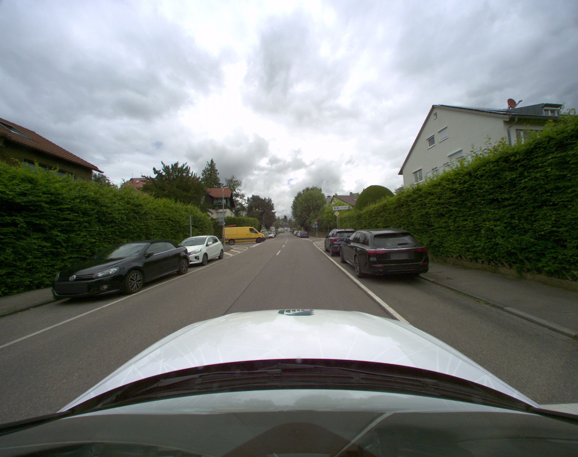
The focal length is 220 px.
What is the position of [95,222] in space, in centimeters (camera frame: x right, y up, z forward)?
(-819, 19, 895)

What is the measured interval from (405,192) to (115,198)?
13.7 m

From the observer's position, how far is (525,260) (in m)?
5.35

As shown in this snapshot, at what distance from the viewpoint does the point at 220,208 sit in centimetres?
4748

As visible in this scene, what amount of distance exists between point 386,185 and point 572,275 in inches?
567

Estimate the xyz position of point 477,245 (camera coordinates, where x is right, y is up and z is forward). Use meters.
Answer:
(5.41, -0.53, 6.35)

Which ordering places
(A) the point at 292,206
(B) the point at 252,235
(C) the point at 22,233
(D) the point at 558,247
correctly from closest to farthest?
(D) the point at 558,247 → (C) the point at 22,233 → (B) the point at 252,235 → (A) the point at 292,206

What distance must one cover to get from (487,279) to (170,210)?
1682 centimetres

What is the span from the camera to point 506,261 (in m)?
5.72

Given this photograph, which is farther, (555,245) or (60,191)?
(60,191)

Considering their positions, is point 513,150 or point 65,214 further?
point 65,214

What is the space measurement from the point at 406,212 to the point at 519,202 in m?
4.98

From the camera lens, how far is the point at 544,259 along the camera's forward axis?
4750mm

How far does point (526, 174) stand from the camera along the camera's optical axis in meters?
4.90

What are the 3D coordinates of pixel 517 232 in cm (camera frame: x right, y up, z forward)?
(556, -12, 537)

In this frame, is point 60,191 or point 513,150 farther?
point 60,191

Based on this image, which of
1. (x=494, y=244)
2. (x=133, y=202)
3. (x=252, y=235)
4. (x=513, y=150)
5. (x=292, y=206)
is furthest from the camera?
(x=292, y=206)

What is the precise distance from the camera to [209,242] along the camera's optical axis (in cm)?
1288

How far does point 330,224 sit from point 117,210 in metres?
38.6

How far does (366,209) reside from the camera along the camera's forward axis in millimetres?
15761

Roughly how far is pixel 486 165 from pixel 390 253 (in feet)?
10.7

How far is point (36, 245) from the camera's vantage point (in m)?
6.57

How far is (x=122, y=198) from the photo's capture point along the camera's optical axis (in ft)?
36.2
